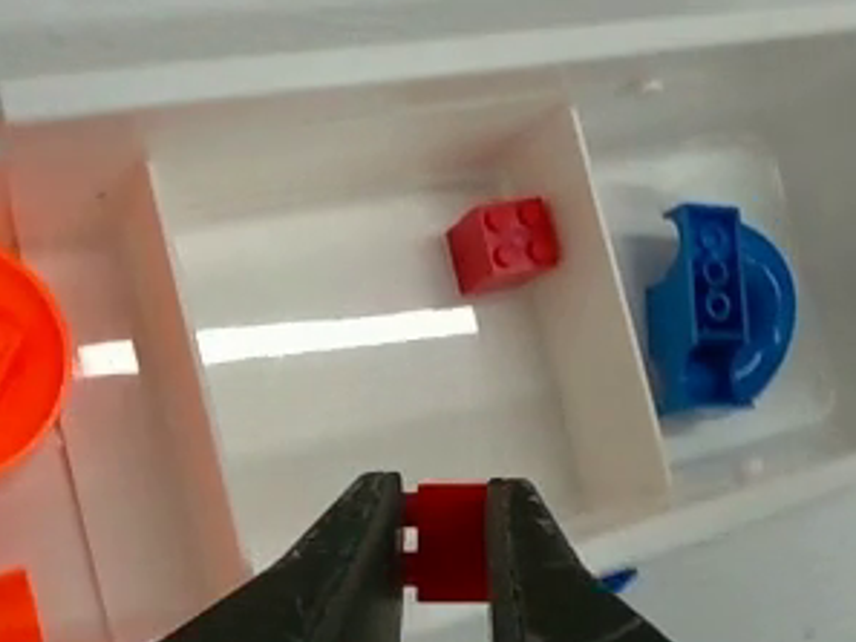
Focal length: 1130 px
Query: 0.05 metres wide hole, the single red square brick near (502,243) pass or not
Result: Yes
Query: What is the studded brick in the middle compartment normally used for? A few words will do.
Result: Building toy models
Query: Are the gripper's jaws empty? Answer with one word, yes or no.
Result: No
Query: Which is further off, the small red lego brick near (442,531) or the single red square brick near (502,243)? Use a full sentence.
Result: Of the small red lego brick near (442,531) and the single red square brick near (502,243), the more distant from the viewpoint is the single red square brick.
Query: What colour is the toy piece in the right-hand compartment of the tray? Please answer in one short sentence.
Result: The toy piece on the right is blue.
